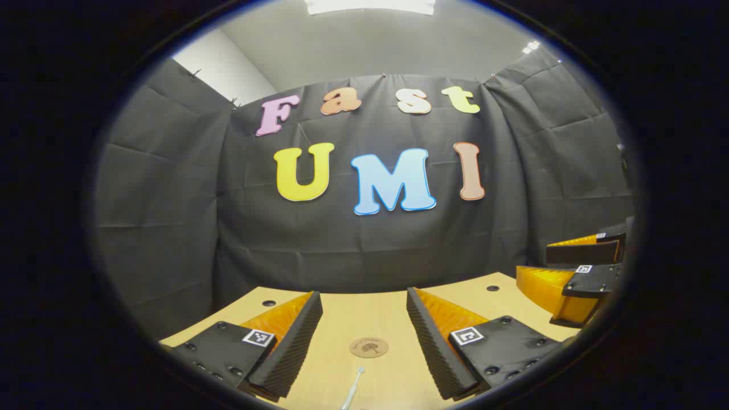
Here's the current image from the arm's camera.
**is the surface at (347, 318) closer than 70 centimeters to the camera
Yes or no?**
yes

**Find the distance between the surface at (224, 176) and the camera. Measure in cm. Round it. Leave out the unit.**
93

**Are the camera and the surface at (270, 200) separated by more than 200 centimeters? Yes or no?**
no

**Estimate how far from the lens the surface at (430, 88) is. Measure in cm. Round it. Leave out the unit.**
92

